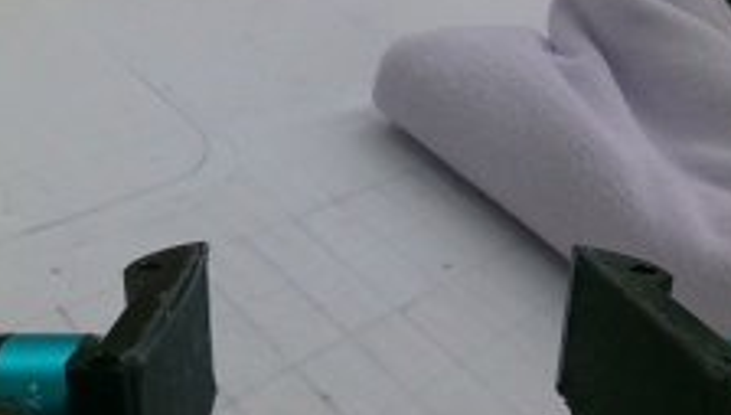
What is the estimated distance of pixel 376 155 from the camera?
27.0 centimetres

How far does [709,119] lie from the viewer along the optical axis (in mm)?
245

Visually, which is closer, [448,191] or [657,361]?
[657,361]

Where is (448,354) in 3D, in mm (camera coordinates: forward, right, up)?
(193, 23, -40)

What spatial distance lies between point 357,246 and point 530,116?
0.075 metres

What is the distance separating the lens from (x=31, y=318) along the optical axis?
0.559 feet

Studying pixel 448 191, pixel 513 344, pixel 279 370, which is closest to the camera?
pixel 279 370

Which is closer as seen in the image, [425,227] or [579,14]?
[425,227]

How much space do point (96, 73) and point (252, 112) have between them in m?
0.063

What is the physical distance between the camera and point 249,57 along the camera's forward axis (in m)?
0.314

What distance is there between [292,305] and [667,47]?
0.165 meters

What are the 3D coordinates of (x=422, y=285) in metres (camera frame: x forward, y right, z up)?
(0.214, 0.017, -0.024)

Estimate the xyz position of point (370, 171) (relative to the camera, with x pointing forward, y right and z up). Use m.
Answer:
(0.259, 0.001, 0.013)

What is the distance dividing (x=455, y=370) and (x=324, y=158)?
0.333ft

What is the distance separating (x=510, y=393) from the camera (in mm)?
187

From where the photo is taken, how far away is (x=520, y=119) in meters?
0.245

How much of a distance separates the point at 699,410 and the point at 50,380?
6.7 centimetres

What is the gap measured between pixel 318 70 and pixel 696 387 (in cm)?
26.3

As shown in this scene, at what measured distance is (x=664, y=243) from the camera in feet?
0.700

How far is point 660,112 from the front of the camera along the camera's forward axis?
0.841 feet

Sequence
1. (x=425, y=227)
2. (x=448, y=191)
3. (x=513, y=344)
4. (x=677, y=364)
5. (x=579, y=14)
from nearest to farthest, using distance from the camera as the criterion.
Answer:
(x=677, y=364) → (x=513, y=344) → (x=425, y=227) → (x=448, y=191) → (x=579, y=14)

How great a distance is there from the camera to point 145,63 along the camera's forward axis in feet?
0.951

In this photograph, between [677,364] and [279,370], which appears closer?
[677,364]
